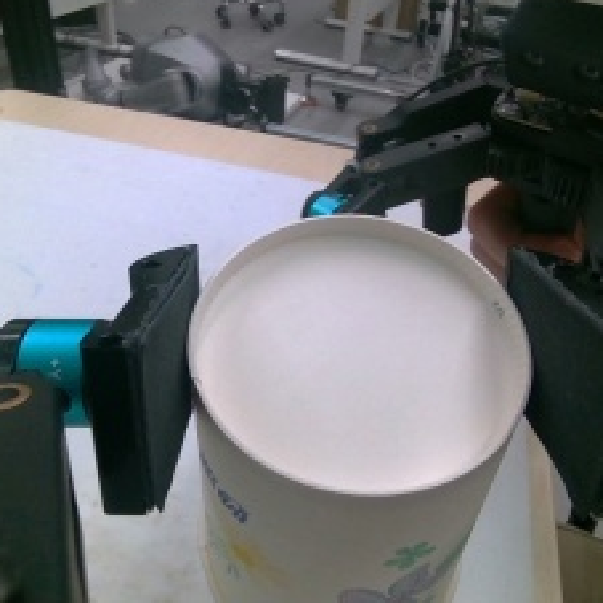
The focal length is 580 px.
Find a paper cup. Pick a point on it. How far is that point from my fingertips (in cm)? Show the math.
Where the fingertips would meet: at (353, 316), depth ≈ 11.2 cm
Paper cup: at (359, 357), depth ≈ 8.9 cm
Ahead = object depth - fingertip depth = 8.9 - 11.2 = -2.3 cm
Right of the fingertips ≈ -0.1 cm
Down from the fingertips ≈ 0.5 cm
Total distance = sqrt(ahead^2 + right^2 + down^2) = sqrt((-2.3)^2 + (-0.1)^2 + 0.5^2) = 2.4 cm
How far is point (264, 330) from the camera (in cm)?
9.2
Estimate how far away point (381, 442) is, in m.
0.080
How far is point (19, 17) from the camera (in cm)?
118.8
